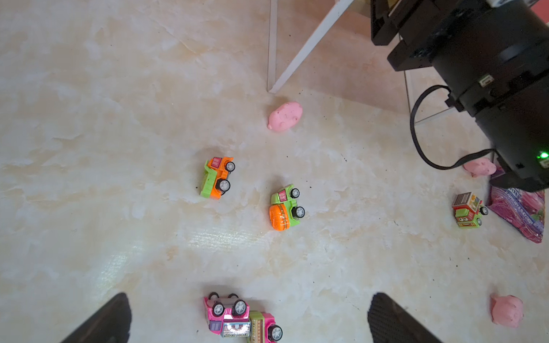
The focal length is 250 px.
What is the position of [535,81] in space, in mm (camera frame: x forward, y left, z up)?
(163, -157, 51)

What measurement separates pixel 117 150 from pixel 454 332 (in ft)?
1.739

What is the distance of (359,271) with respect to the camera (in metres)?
0.358

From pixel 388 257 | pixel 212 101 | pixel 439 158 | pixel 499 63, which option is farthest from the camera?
pixel 439 158

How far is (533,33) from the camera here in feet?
0.547

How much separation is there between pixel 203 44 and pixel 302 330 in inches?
14.53

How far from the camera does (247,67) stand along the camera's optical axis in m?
0.351

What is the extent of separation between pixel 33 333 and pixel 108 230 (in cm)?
9.6

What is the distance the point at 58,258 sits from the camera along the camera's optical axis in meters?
0.219

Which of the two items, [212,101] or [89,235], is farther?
[212,101]

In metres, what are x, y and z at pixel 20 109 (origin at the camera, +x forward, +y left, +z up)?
(0.226, 0.261, 0.059)

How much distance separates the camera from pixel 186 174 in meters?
0.285

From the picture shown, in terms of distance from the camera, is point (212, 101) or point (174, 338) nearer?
point (174, 338)

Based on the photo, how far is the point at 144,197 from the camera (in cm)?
26.0

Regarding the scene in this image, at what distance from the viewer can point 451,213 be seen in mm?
462

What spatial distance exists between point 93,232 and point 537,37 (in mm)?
378

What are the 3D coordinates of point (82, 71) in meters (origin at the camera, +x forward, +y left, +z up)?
(0.258, 0.220, 0.107)

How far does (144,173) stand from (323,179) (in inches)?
9.38

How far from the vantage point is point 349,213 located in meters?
0.373

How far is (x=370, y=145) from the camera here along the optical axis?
41.9cm

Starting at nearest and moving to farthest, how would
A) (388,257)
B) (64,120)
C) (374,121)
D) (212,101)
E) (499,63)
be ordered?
(499,63) → (64,120) → (212,101) → (388,257) → (374,121)

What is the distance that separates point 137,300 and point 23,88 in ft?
0.781

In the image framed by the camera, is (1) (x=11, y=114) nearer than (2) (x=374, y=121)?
Yes
